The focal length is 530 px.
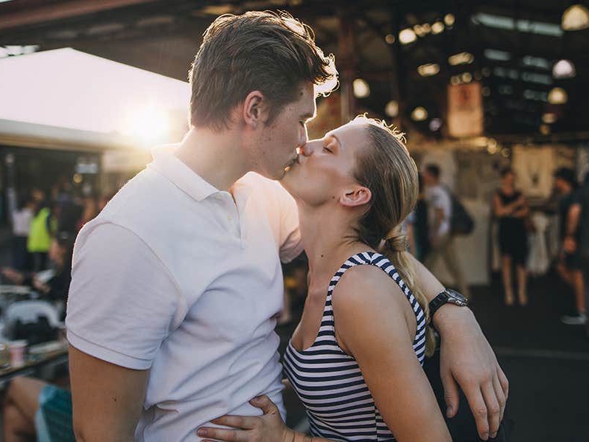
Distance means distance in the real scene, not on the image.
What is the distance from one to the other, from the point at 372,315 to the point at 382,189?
15.9 inches

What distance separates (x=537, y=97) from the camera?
18.8 metres

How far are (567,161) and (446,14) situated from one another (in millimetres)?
7946

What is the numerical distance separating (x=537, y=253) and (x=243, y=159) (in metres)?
11.0

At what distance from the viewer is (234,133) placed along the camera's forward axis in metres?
1.33

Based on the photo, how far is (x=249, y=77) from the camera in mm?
1254

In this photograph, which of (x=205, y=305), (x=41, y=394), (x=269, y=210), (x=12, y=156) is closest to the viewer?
(x=205, y=305)

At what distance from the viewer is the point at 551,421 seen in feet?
13.4

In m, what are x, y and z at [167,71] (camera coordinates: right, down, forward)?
(-1.68, -1.98, 6.99)

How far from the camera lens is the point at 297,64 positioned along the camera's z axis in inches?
51.5

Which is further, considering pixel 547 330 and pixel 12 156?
pixel 12 156

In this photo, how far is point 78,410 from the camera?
1111mm

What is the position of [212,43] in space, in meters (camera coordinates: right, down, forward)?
(-0.20, -0.43, 1.29)

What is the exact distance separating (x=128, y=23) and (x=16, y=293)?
146 inches

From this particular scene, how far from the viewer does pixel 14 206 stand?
19.9 m

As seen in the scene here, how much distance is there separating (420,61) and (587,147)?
14.2 feet

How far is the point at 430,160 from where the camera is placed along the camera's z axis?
993 cm

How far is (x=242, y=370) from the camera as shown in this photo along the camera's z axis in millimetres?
1309

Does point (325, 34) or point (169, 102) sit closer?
point (169, 102)

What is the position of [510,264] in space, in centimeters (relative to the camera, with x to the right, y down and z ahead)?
(349, 70, 857)

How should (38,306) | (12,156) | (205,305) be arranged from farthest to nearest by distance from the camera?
(12,156) → (38,306) → (205,305)

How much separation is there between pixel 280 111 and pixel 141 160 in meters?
12.2

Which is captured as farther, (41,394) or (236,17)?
(41,394)
